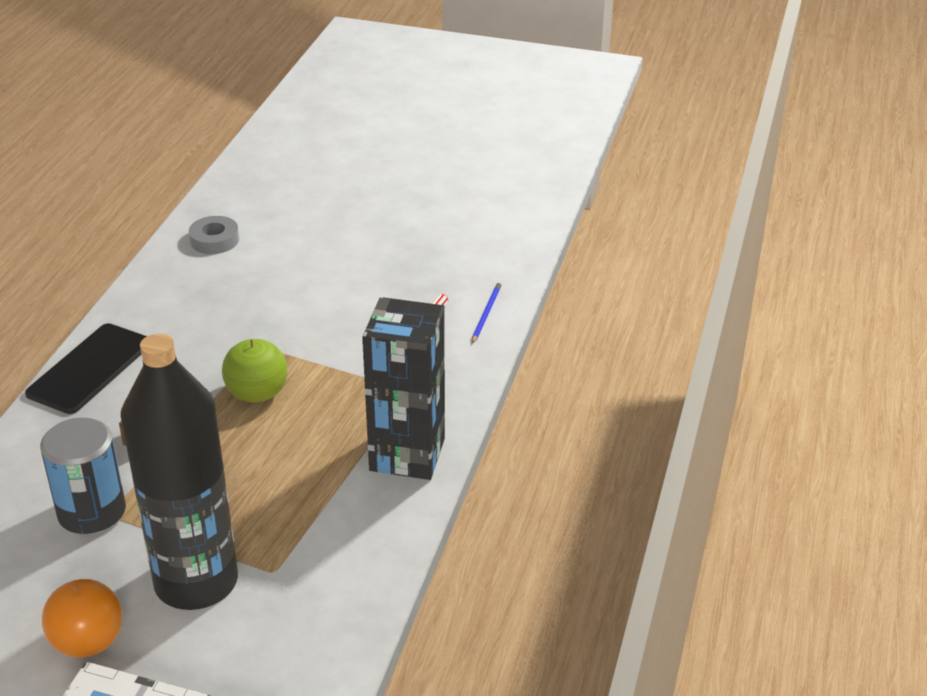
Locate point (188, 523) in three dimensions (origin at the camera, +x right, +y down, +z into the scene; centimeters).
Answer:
(-26.7, 16.9, 136.7)

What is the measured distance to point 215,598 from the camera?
1445mm

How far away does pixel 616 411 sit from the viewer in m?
2.769

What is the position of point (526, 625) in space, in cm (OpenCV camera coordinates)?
(10.4, 46.0, 234.3)

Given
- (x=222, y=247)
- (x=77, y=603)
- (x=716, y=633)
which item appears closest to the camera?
(x=77, y=603)

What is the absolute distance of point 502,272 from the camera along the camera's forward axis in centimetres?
191.5

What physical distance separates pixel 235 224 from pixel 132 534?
58.1 centimetres

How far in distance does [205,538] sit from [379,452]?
0.857ft

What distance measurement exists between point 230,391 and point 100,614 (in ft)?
1.255

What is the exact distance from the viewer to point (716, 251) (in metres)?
3.206

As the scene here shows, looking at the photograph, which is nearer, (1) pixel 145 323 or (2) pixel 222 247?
(1) pixel 145 323

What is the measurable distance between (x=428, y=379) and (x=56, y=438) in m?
0.395

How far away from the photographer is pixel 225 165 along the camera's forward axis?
83.98 inches

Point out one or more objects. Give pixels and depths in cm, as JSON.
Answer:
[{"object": "pen", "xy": [486, 312], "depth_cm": 183.3}, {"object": "phone", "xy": [86, 369], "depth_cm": 173.6}]

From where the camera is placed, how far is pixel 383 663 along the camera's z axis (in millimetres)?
1390

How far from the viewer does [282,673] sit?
4.531 feet

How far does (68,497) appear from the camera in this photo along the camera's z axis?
1487mm

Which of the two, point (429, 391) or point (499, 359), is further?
point (499, 359)
